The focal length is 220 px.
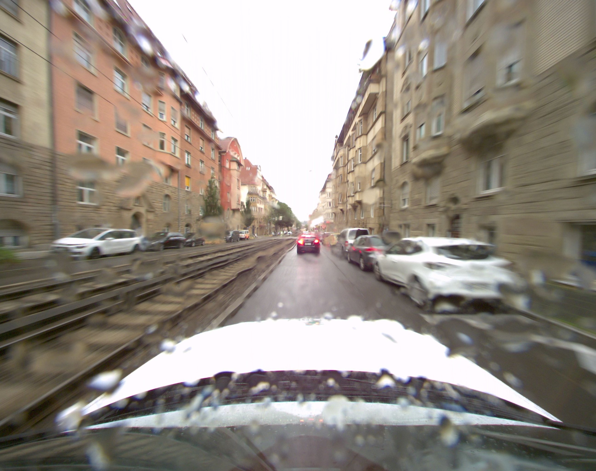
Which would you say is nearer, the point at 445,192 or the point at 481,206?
the point at 481,206

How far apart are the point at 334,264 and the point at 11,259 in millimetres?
13217

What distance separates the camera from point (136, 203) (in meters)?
21.4

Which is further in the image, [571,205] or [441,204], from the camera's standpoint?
[441,204]

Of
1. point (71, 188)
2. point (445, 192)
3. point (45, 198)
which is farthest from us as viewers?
point (71, 188)

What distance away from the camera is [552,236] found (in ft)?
20.4

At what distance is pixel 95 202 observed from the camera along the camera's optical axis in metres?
17.3

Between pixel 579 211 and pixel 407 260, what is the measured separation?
4672 mm

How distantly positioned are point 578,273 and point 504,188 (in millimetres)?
3211

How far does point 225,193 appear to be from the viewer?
44.5m

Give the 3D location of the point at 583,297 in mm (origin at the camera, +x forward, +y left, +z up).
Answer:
(4985, -6285, -1392)

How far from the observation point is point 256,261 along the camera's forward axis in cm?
1254

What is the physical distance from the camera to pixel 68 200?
15.1 meters

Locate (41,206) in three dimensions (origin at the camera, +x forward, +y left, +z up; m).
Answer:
(13.56, 15.84, 1.66)

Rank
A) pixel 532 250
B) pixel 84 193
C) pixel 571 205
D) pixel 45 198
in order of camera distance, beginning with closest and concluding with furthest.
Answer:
pixel 571 205, pixel 532 250, pixel 45 198, pixel 84 193

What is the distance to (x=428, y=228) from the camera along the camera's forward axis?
12.8m

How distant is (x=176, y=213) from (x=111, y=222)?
9.51 metres

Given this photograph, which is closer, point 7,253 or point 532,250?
point 532,250

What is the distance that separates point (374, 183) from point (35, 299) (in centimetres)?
2250

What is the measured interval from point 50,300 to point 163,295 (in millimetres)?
2515

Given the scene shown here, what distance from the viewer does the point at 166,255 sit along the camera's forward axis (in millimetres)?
14278

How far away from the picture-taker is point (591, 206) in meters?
5.37

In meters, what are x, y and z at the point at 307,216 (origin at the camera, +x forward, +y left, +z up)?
(58.31, -1.30, 4.49)
